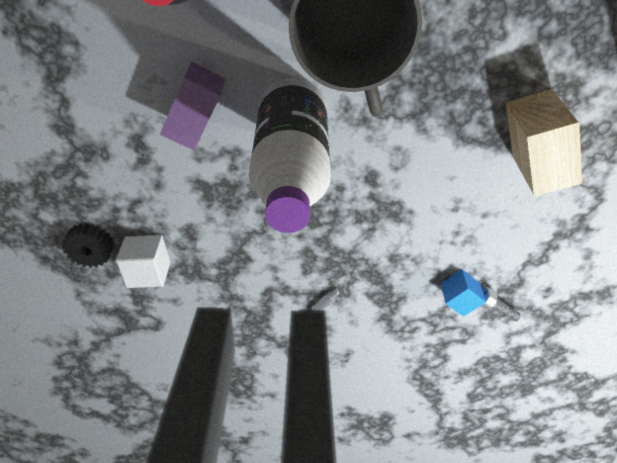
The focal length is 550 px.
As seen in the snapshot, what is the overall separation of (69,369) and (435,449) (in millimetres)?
542

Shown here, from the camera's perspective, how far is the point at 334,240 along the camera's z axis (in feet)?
1.908

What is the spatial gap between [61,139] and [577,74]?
460mm

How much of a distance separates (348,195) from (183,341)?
0.969ft

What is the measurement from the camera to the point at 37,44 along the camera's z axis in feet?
1.478

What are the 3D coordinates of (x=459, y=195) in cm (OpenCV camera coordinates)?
(14.9, -3.6, 54.5)

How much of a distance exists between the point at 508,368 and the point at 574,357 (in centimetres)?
8.3

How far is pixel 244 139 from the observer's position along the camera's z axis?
1.660 feet

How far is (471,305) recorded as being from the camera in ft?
1.961

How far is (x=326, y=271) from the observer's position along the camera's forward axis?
23.99 inches

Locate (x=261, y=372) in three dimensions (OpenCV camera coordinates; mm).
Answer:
(-62, 185, 722)

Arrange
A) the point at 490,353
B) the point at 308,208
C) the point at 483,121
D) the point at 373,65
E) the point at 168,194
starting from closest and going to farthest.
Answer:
the point at 308,208 < the point at 373,65 < the point at 483,121 < the point at 168,194 < the point at 490,353

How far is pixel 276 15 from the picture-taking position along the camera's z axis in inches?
17.16

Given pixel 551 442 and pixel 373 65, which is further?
pixel 551 442

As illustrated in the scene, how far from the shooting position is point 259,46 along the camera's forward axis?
1.481 feet

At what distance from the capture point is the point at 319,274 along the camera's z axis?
0.612 metres

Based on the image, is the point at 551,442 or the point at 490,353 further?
the point at 551,442
